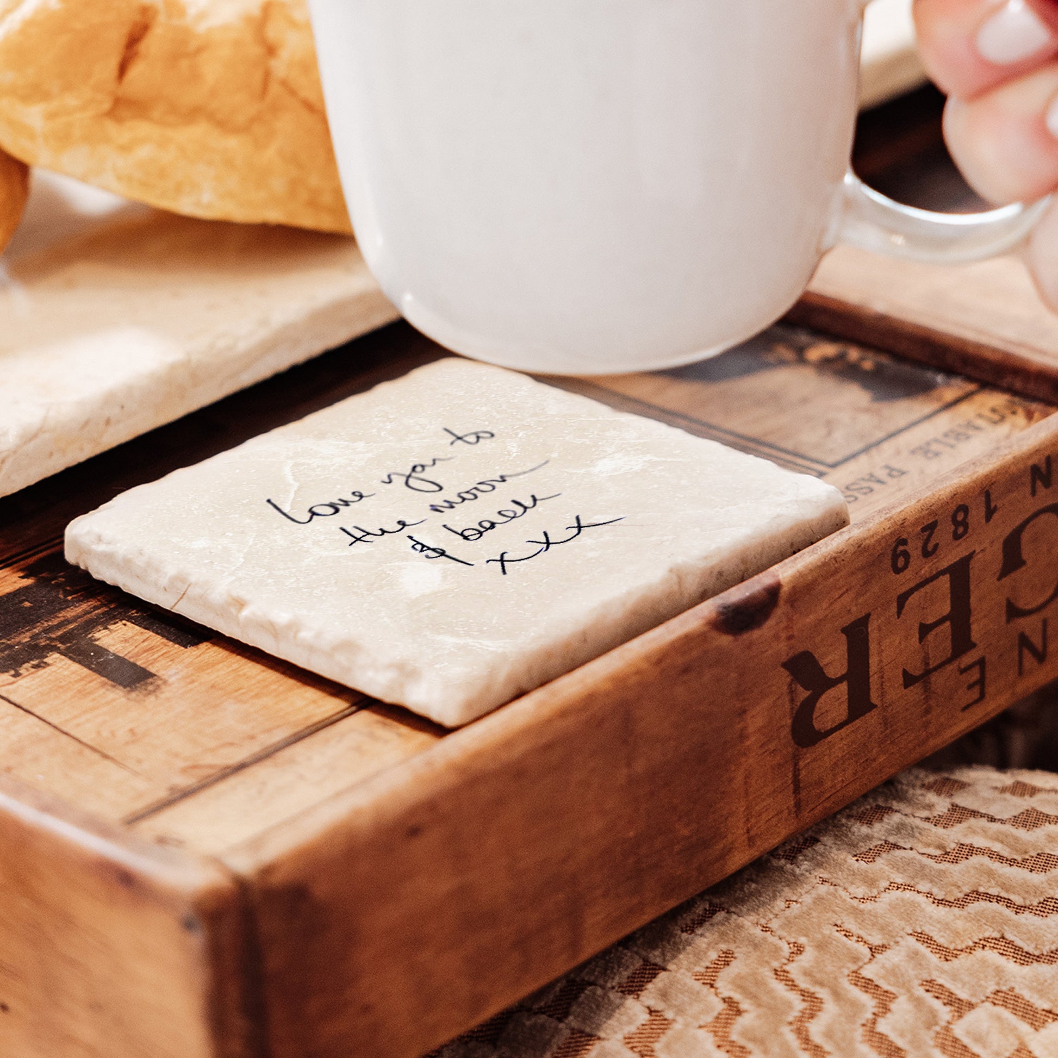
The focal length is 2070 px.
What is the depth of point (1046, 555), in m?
0.393
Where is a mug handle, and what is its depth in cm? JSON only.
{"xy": [929, 228], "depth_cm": 35.3}
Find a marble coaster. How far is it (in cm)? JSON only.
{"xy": [452, 533], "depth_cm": 35.9}
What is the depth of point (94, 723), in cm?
33.1
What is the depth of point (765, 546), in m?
0.353
